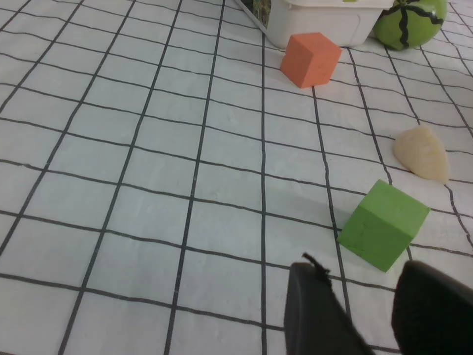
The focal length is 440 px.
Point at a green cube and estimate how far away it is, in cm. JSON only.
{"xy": [382, 228], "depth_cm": 26.2}
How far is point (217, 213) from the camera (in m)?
0.291
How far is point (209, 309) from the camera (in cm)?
23.9
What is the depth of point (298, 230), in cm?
29.2
